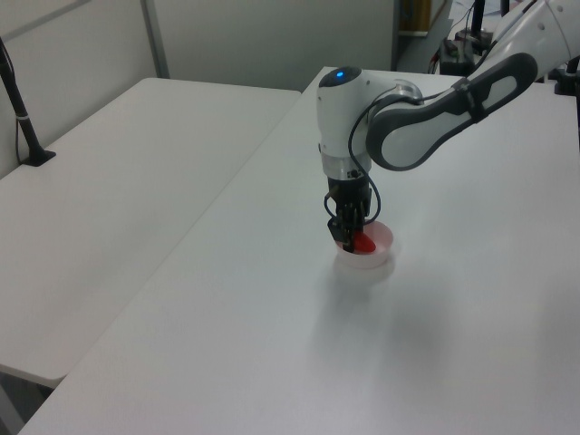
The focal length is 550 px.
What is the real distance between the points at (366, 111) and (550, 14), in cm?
29.0
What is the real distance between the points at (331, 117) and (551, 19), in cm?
33.8
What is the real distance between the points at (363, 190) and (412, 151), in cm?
18.4
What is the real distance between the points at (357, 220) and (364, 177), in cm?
13.0
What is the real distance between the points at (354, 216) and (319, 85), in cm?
25.6
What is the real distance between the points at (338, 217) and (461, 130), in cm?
28.3
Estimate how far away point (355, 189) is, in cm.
97.1
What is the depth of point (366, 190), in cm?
98.8
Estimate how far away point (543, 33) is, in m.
0.768
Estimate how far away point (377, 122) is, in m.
0.820
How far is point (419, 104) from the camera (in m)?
0.846
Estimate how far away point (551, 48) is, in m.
0.774
